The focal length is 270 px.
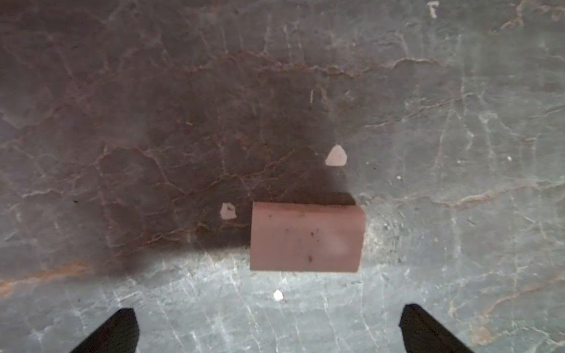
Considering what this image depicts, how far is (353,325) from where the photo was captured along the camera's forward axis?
13.2 centimetres

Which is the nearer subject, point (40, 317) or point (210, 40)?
point (210, 40)

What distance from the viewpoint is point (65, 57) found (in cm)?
8.8

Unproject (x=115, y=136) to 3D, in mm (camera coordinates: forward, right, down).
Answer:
(97, -62, -14)

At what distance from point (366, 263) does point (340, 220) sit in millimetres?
31

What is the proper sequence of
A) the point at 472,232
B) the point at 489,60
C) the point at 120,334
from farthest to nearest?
the point at 472,232, the point at 489,60, the point at 120,334

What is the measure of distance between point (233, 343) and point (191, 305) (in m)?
0.028

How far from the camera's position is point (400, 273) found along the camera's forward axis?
0.417 ft

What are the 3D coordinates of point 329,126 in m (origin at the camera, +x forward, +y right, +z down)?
(0.105, 0.018, -0.018)

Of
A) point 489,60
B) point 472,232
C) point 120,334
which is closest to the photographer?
point 120,334

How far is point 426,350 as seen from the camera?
85 mm

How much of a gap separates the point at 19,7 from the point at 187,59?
55mm

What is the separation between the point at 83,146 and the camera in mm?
97

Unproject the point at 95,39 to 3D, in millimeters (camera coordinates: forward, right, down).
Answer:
(87, -64, -44)

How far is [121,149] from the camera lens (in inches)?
3.87

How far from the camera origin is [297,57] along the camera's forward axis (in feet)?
0.318

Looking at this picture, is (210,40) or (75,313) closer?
(210,40)

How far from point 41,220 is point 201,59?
8.7 cm

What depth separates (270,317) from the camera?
4.97 inches

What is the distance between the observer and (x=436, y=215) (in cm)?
12.1

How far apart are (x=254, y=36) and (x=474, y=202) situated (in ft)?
0.366

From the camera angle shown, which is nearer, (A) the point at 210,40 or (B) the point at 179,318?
(A) the point at 210,40

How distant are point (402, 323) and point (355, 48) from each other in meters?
0.094
